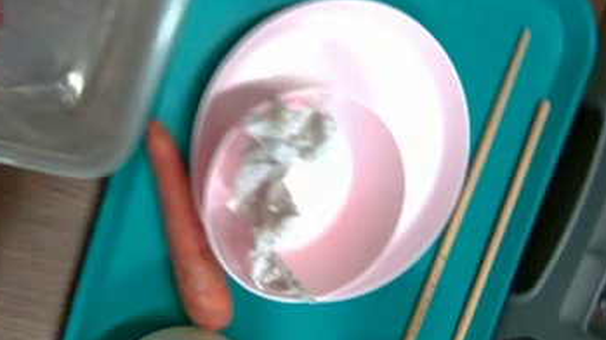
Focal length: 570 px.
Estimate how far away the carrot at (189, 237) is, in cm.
33.3
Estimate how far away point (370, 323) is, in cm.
39.7
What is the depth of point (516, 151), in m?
0.409
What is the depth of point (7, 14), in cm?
28.9
